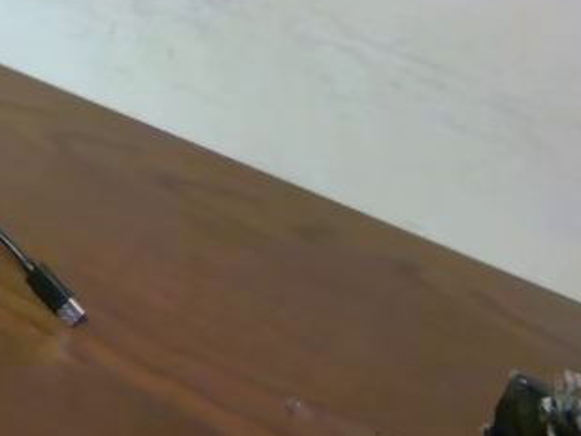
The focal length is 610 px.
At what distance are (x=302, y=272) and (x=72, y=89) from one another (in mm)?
322

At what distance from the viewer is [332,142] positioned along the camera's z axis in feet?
2.010

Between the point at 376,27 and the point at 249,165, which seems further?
the point at 249,165

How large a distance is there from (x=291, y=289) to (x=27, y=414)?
0.230m

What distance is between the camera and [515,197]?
617 mm

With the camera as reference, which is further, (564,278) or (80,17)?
(564,278)

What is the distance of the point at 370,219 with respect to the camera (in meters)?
0.626

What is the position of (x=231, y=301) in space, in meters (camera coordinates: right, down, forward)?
(-0.042, 0.057, 0.423)

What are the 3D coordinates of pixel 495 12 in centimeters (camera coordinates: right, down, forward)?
(16.7, -17.3, 55.3)

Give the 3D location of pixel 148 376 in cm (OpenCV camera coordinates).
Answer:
(-7.9, 8.8, 33.1)

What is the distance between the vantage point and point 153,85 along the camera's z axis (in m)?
0.606

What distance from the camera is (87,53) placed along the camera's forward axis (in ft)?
1.967

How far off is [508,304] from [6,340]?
43.6 cm

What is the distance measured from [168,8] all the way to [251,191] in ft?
0.631

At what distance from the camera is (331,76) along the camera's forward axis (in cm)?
58.7

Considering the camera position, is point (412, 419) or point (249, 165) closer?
point (412, 419)

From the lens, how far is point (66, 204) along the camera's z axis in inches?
17.30

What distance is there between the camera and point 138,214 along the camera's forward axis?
469mm

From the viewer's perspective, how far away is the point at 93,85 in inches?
24.09

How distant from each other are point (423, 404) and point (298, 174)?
28.2 cm

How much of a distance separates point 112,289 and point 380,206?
1.075 feet

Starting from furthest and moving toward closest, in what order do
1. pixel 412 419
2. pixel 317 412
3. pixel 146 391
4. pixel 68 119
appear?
pixel 68 119
pixel 412 419
pixel 317 412
pixel 146 391

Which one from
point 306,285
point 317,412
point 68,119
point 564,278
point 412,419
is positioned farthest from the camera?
point 564,278
